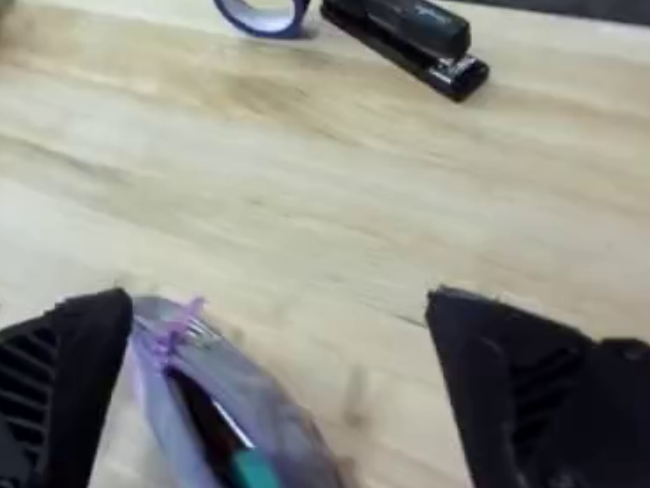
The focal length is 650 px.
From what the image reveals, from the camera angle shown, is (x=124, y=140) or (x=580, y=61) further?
(x=124, y=140)

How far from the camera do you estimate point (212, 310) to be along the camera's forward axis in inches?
20.23

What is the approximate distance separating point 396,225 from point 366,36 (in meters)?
0.205

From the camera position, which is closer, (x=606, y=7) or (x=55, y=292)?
(x=55, y=292)

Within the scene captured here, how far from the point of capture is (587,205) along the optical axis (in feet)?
1.650

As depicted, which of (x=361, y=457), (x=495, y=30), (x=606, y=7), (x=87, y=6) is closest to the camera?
(x=361, y=457)

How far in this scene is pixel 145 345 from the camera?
16.47 inches

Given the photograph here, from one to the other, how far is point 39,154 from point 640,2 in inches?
65.75

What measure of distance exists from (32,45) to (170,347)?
0.499 m

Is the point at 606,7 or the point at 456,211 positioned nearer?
the point at 456,211

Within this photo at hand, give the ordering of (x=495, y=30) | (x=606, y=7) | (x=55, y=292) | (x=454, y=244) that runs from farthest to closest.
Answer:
(x=606, y=7) → (x=495, y=30) → (x=55, y=292) → (x=454, y=244)

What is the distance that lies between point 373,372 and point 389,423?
3.8cm

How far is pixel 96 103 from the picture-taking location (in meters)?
0.656

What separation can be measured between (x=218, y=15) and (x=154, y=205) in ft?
0.789

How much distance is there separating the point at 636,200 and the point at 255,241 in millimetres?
292

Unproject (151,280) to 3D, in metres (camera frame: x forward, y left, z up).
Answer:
(0.538, 0.148, -0.031)

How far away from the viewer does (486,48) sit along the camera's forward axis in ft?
1.951

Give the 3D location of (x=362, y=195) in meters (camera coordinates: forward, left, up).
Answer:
(0.543, -0.031, 0.040)

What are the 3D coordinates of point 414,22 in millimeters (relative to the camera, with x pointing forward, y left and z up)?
(555, -74, 186)

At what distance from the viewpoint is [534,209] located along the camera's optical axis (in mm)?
509

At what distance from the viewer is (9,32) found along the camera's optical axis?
74.3 centimetres

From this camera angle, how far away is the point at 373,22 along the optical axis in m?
0.606

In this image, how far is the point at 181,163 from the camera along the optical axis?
1.954ft
